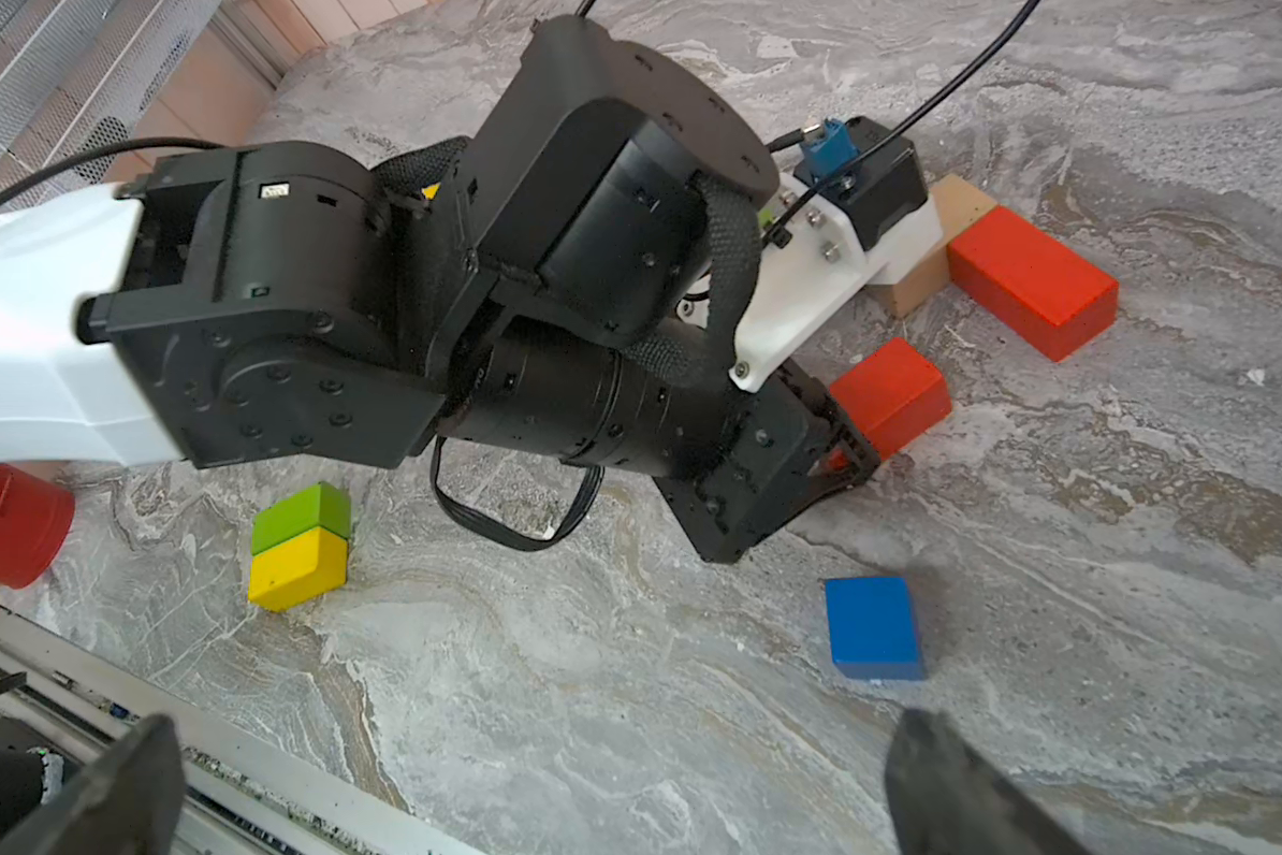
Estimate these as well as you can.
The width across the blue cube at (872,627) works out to 3.1 cm.
